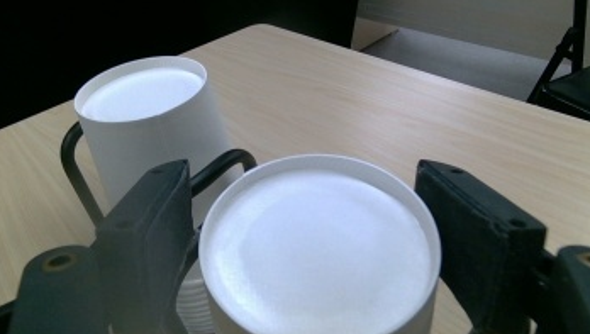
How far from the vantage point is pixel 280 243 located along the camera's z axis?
0.250ft

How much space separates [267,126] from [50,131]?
0.251 metres

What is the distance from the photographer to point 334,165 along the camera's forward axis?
3.62 inches

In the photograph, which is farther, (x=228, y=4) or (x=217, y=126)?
(x=228, y=4)

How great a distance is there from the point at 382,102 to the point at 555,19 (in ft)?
3.906

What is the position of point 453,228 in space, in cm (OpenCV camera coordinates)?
(3.4, 1.3, 8.2)

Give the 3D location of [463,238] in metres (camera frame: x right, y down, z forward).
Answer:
(0.035, 0.015, 0.078)

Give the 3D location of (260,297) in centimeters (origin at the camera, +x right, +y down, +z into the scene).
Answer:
(-0.6, 2.4, 6.7)

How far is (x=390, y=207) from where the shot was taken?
0.082 metres

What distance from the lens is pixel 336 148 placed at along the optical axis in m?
0.349

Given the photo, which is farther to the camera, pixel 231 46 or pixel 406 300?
pixel 231 46

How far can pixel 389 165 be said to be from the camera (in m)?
0.328

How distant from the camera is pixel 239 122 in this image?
39.1 cm

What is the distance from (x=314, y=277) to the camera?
0.231ft

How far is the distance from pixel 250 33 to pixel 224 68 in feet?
0.419

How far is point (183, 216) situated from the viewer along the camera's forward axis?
0.086 m

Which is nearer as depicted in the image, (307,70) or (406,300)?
(406,300)

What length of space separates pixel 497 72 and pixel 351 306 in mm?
1874

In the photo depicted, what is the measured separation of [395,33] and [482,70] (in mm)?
572

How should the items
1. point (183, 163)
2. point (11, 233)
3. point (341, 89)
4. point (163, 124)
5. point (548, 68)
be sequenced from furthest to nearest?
point (548, 68) > point (341, 89) > point (11, 233) > point (163, 124) > point (183, 163)

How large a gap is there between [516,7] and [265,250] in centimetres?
153.9

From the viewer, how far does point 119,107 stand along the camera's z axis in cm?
13.3

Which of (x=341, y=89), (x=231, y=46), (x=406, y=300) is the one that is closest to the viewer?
(x=406, y=300)
